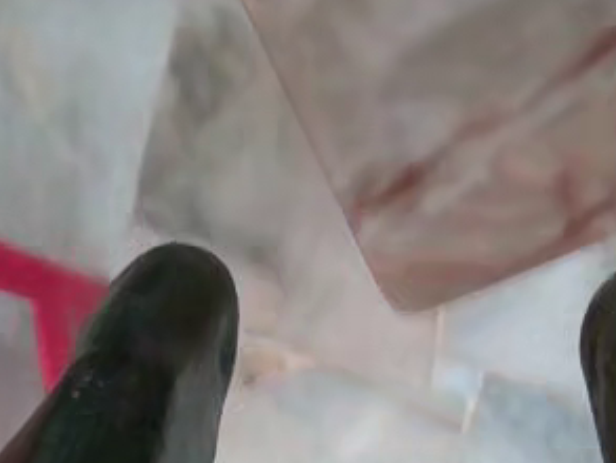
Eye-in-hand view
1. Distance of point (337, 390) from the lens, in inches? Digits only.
29.8
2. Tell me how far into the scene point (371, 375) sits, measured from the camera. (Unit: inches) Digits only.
29.6
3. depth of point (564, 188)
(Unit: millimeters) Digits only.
417
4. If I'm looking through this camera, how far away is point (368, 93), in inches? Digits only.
12.0
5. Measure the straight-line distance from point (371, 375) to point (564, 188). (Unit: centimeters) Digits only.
37.5
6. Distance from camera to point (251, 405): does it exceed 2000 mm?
nope
